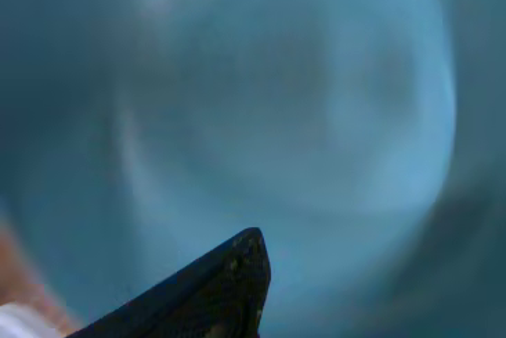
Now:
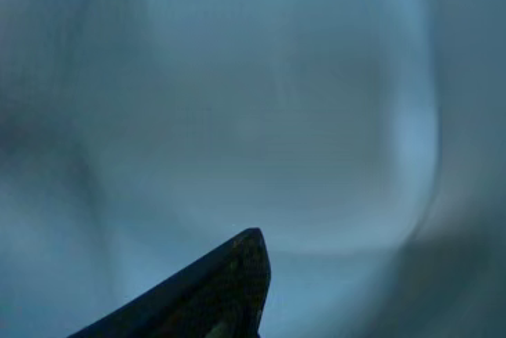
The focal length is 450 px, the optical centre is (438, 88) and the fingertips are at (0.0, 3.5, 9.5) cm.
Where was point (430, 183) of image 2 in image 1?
[450, 152]
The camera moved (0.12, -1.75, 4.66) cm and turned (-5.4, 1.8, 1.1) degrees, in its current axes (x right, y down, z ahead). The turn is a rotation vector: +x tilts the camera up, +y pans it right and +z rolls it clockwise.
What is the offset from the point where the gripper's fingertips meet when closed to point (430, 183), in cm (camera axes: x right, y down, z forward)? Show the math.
In image 1: (450, 152)
Lens distortion: small
With the camera's turn undone = (450, 152) rotated by (5.4, -1.8, -1.1) degrees = (437, 109)
Disparity in y = 109 - 183 = -74 px
Pixels from centre = 109 - 88 = 21 px
Depth = (focal length * move down - pixels from centre * move ahead) / disparity = (450 * (-1.75) - 21 * 4.66) / (-74) = (-787.5 - 97.86) / (-74) = -885.36 / (-74) = 12.0 cm
Right of the camera = (x - centre x) * depth / focal length = (430 - 438) * 12.0 / 450 = -0.2 cm
Down from the camera = (y - centre y) * depth / focal length = (183 - 88) * 12.0 / 450 = 2.5 cm
Offset = (right, down, depth) - fingertips = (-0.2, 2.5, 12.0) - (0.0, 3.5, 9.5) = (-0.2, -1.0, 2.5) cm
Would closing now pinch that exact spot? no
